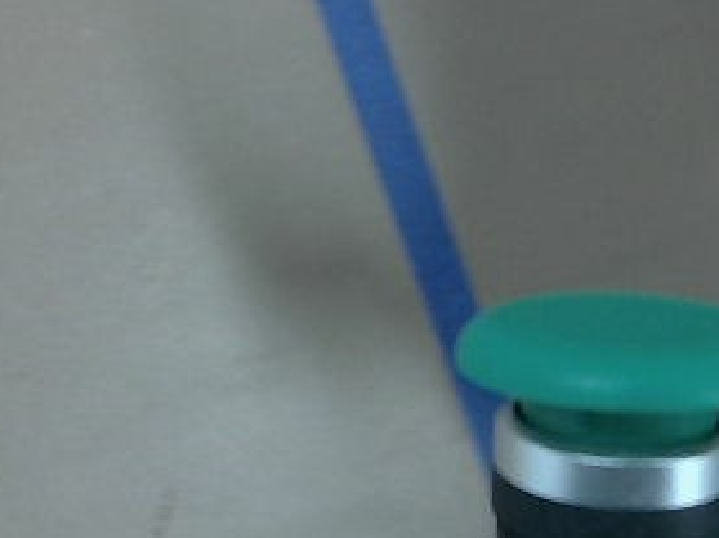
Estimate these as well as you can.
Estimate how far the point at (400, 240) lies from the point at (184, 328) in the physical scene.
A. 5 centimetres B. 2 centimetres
A
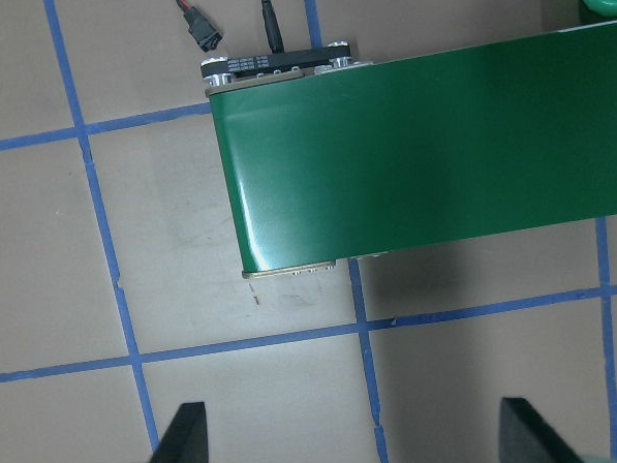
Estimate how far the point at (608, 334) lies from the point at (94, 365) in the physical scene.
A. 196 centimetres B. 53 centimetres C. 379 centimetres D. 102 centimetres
B
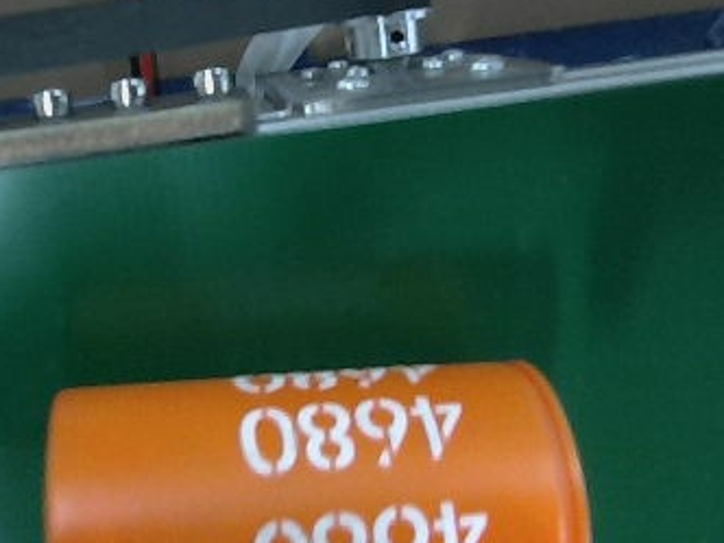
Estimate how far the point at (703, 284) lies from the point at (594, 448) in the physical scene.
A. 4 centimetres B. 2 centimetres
A
